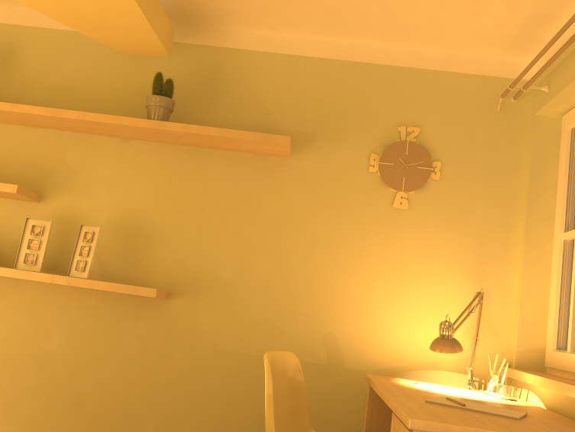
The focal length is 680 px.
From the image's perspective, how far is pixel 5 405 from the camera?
3365 millimetres

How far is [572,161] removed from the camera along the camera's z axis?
3284 millimetres

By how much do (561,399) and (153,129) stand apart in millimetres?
2134

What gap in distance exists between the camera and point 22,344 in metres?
3.41

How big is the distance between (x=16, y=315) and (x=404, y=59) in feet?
7.92

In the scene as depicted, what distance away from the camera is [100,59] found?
3612 mm

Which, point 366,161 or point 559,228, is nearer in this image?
point 559,228

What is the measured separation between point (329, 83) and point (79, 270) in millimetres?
1593

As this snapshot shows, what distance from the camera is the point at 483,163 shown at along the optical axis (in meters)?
3.48

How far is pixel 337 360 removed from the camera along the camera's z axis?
3.36 meters

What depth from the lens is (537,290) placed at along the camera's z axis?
10.9 feet

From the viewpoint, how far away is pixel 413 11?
3.14 m

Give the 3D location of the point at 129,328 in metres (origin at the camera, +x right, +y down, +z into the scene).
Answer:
(-0.80, 0.57, 3.40)

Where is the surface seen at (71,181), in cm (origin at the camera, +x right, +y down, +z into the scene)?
(-114, -18, 352)

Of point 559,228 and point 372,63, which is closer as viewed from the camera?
point 559,228

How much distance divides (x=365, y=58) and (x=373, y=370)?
5.27 feet

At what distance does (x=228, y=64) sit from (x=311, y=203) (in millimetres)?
876

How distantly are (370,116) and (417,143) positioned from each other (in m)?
0.28

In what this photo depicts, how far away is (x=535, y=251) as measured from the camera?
3.35 meters

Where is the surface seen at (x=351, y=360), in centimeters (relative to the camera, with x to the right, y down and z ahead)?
(31, 71, 335)
